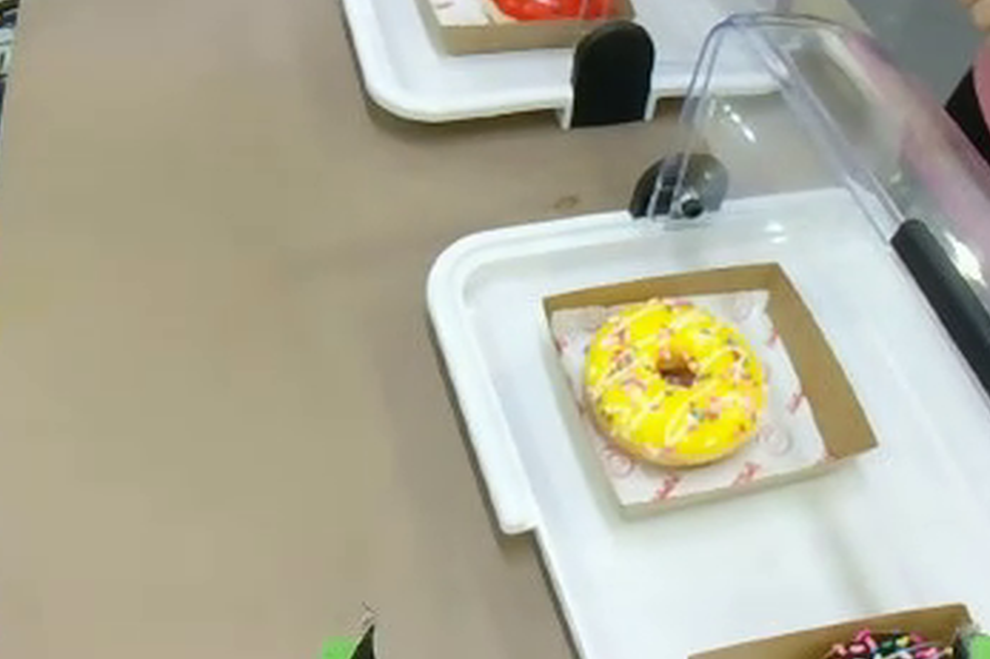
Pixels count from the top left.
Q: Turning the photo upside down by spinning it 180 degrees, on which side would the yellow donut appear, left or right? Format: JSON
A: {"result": "left"}
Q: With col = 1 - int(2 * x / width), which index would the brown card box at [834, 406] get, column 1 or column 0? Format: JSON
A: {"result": "column 0"}
